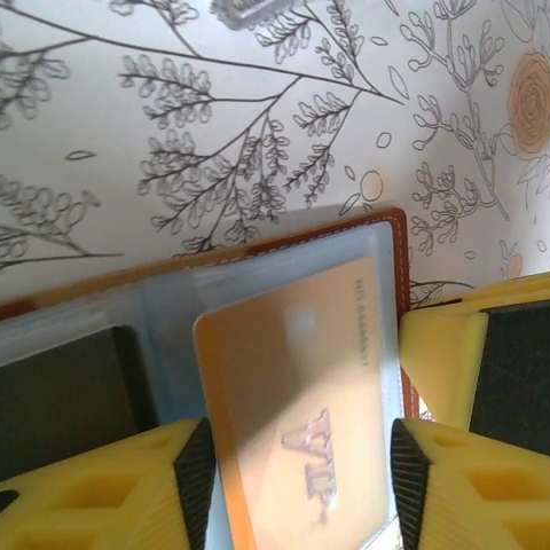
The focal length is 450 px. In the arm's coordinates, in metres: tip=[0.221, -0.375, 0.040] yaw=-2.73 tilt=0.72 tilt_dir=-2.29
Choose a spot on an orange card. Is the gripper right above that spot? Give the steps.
Orange card: at (291, 355)
Going straight down, the gripper lands at: (272, 420)
Gap right in the image ≈ 0.007 m
Gap up in the image ≈ 0.013 m
Image right, in the arm's axes = (cos(yaw), sin(yaw)) = (cos(-2.73), sin(-2.73)) = (-0.916, -0.400)
Image up, in the arm's axes = (-sin(yaw), cos(yaw)) = (0.400, -0.916)
Move = gap right × image right + gap up × image up = 0.007 × (-0.916, -0.400) + 0.013 × (0.400, -0.916) = (-0.001, -0.015) m
Target = tip + move = (0.221, -0.375) + (-0.001, -0.015) = (0.220, -0.390) m
Length of the move = √((-0.001)² + (-0.015)²) = 0.015 m
Lined up (within 0.02 m)? 0.015 < 0.02, so yes
